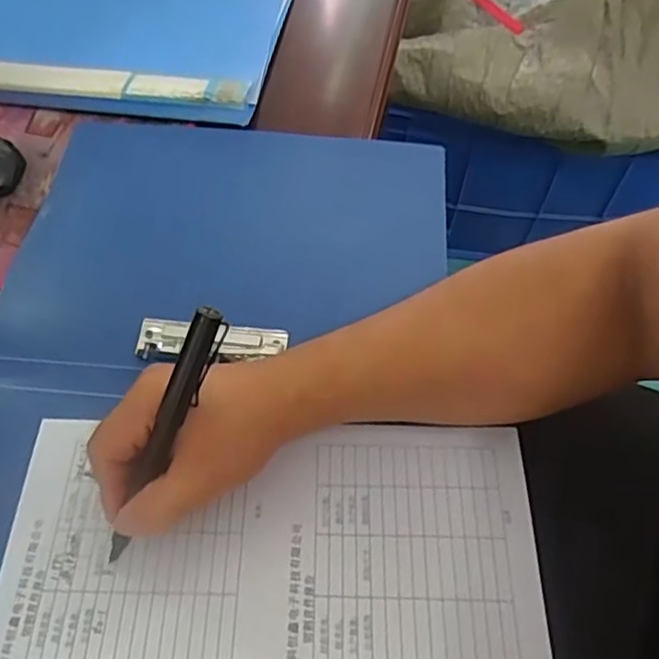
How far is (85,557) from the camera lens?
1.242ft

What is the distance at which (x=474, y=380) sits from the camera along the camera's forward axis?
0.37 meters

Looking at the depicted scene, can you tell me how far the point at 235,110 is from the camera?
1.810 feet

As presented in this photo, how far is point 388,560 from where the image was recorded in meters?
0.38

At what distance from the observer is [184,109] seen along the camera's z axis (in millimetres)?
552

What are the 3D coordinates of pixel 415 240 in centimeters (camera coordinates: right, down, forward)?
(7.2, -7.6, 56.5)

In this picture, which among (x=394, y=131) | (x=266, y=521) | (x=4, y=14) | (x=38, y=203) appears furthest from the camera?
(x=394, y=131)

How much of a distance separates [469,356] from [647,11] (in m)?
0.81

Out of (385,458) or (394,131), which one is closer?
(385,458)

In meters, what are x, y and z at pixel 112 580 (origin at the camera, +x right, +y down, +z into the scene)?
(-0.120, 0.137, 0.373)

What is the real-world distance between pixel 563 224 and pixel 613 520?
784mm

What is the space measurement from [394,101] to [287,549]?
2.484ft

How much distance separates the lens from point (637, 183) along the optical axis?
108.7 centimetres

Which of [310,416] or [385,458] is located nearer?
[310,416]

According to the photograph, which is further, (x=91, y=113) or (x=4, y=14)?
(x=4, y=14)

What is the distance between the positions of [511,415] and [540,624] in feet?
0.36

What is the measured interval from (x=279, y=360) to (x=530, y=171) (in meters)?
0.81

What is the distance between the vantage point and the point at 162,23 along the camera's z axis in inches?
28.57

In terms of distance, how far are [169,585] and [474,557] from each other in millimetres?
168

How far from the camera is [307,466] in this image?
0.41m

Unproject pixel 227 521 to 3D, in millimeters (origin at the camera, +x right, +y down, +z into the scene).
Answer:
(-59, 109, 390)

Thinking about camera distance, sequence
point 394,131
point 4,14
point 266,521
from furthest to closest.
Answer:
point 394,131 → point 4,14 → point 266,521

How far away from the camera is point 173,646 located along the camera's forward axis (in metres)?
0.36
